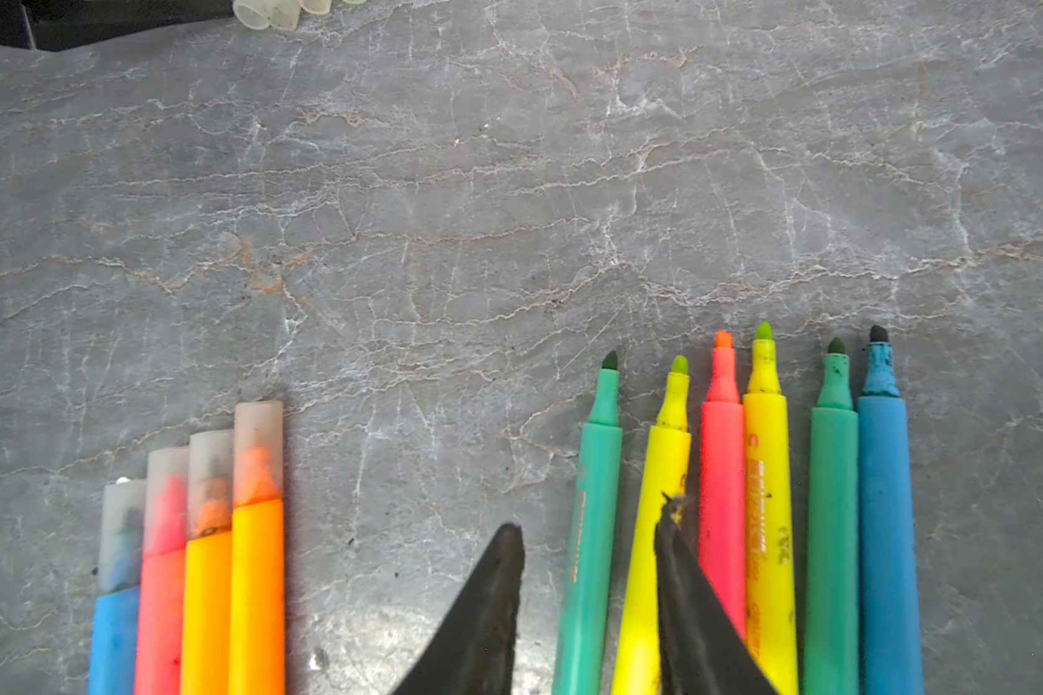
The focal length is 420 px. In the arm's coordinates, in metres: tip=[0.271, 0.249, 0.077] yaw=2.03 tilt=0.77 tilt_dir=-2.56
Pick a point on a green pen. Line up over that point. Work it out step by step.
Green pen: at (601, 466)
Where the gripper would land: (597, 512)
Offset right in the picture ≈ 0.001 m
Offset up in the picture ≈ 0.014 m
Picture right, in the arm's axes = (cos(yaw), sin(yaw)) = (cos(2.03), sin(2.03)) = (-0.443, 0.896)
Picture up, in the arm's axes = (-sin(yaw), cos(yaw)) = (-0.896, -0.443)
Move = offset right * picture right + offset up * picture up = 0.001 * (-0.443, 0.896) + 0.014 * (-0.896, -0.443) = (-0.013, -0.005) m
Goal = tip + move = (0.271, 0.249) + (-0.013, -0.005) = (0.258, 0.244) m
Distance to move = sqrt((-0.013)^2 + (-0.005)^2) = 0.014 m
Lined up before the move (within 0.02 m)? 0.014 < 0.02, so yes
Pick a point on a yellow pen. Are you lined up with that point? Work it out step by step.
Yellow pen: at (673, 427)
Where the gripper would land: (597, 512)
Offset right in the picture ≈ 0.028 m
Offset up in the picture ≈ 0.027 m
Picture right, in the arm's axes = (cos(yaw), sin(yaw)) = (cos(2.03), sin(2.03)) = (-0.443, 0.896)
Picture up, in the arm's axes = (-sin(yaw), cos(yaw)) = (-0.896, -0.443)
Move = offset right * picture right + offset up * picture up = 0.028 * (-0.443, 0.896) + 0.027 * (-0.896, -0.443) = (-0.037, 0.013) m
Goal = tip + move = (0.271, 0.249) + (-0.037, 0.013) = (0.234, 0.262) m
Distance to move = sqrt((-0.037)^2 + 0.013^2) = 0.039 m
Lined up (within 0.02 m)? 0.039 >= 0.02, so no
